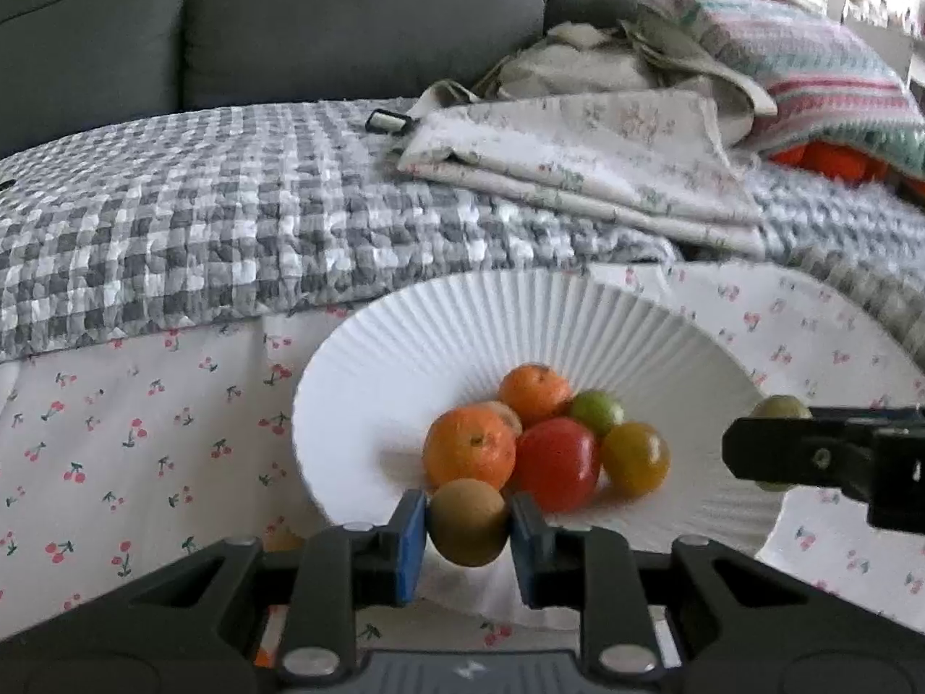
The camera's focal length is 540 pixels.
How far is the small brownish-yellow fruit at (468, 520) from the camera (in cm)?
14.3
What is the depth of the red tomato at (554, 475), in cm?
21.7
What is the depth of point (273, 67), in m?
0.66
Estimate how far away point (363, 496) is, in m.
0.19
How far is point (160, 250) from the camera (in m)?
0.31
